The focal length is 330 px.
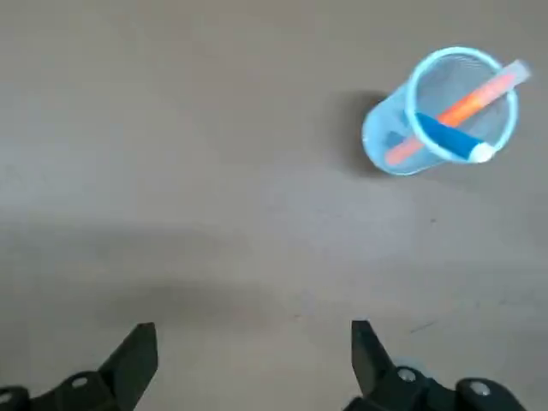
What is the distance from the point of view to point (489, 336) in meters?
0.35

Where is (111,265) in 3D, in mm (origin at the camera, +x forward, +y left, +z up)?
(312, 155, -55)

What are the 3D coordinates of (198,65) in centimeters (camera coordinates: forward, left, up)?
(32.8, 7.6, 14.1)

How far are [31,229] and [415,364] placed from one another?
0.40 m

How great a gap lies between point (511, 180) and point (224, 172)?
30.7 centimetres

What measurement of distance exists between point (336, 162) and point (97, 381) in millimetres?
283

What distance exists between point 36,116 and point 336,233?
30.9 cm

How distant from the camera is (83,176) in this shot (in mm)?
313

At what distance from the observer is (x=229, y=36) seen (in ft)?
1.09

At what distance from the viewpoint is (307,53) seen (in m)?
0.34

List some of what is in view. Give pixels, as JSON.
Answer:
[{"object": "clear cup", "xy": [439, 109]}]

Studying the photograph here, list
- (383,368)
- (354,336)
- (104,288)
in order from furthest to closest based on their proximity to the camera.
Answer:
(104,288) > (354,336) > (383,368)

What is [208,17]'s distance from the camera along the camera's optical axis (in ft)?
1.08

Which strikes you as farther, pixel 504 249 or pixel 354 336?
pixel 504 249

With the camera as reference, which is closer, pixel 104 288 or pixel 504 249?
pixel 104 288

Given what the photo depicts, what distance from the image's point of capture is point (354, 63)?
34.1 centimetres

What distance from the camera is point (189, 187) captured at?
322 millimetres

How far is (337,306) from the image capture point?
332 millimetres
